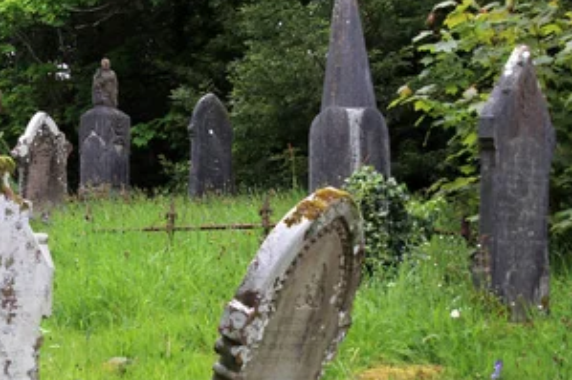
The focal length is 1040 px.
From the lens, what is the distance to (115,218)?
1131cm

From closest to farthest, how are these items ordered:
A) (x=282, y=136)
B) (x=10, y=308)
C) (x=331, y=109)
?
(x=10, y=308) < (x=331, y=109) < (x=282, y=136)

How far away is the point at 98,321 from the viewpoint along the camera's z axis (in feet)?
24.1

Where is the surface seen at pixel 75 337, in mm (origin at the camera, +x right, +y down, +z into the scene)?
(-1424, 996, 6918)

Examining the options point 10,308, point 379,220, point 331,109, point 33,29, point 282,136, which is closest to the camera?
point 10,308

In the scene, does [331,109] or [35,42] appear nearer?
[331,109]

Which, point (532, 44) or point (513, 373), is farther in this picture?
point (532, 44)

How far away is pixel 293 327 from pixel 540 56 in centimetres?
518

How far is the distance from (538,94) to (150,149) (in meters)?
16.3

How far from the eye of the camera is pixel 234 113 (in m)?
17.7

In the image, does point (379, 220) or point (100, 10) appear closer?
point (379, 220)

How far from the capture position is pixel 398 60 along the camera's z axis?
1682 centimetres

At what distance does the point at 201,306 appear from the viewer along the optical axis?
24.6 ft

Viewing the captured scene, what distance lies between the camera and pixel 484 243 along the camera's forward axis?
26.3ft

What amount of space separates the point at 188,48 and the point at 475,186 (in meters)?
14.7

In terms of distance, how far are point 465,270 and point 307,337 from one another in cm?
384

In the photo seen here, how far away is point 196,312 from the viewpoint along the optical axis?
7421 mm

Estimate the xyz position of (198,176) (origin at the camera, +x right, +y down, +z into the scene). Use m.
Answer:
(-1.37, -0.21, 16.16)

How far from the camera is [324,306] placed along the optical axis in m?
5.03

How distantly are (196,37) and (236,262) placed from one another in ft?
50.3

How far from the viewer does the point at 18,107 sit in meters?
23.1

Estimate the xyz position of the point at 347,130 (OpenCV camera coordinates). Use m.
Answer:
(0.63, -0.61, 11.06)

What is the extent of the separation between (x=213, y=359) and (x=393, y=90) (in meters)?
11.5
